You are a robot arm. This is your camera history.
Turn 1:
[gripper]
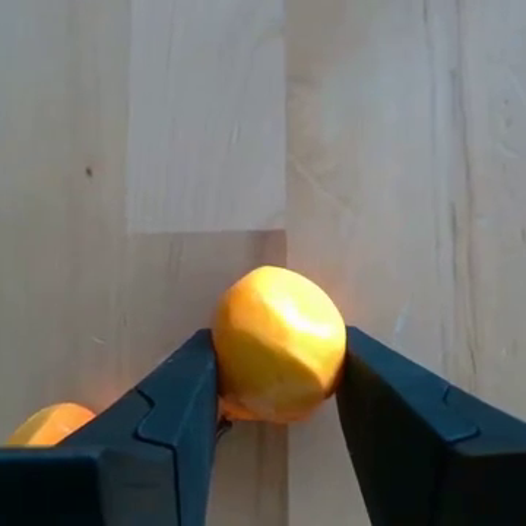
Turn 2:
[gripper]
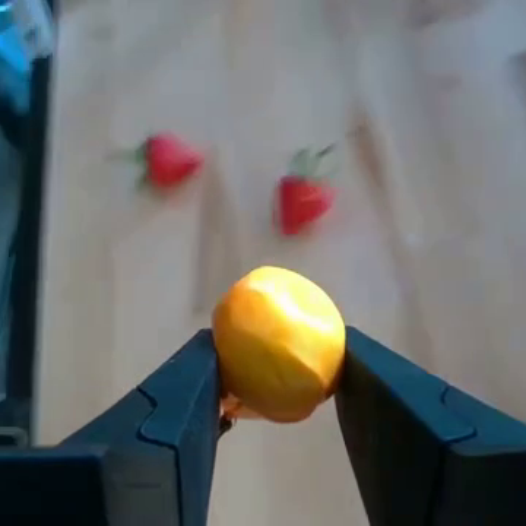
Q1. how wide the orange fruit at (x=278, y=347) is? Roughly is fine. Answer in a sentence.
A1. From the image, the width of the orange fruit at (x=278, y=347) is estimated at 25 mm.

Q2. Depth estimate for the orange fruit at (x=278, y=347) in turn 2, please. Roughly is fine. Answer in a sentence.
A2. Along the camera's viewing axis, the orange fruit at (x=278, y=347) in turn 2 is 88 mm out.

